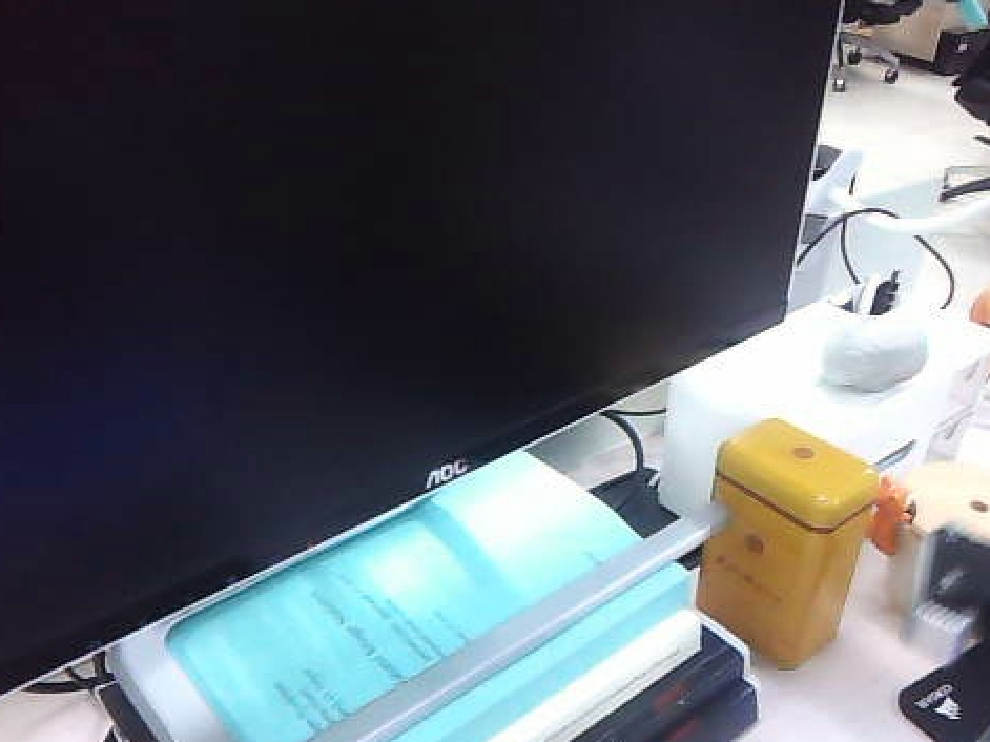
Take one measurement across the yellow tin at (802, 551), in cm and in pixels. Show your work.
Actual span ≈ 8.2 cm
Opposite edges: (718, 525), (853, 567)
Span in pixels = √((853 - 718)² + (567 - 525)²) = 141 px
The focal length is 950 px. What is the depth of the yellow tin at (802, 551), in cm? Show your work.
Distance from the camera = focal length · actual span / span in pixels = 950 · 8.2 / 141 = 55.2 cm
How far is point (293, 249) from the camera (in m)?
0.329
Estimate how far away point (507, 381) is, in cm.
43.4
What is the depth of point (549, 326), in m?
0.435
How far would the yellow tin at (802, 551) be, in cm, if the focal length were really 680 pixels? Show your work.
Distance from the camera = focal length · actual span / span in pixels = 680 · 8.2 / 141 = 39.5 cm
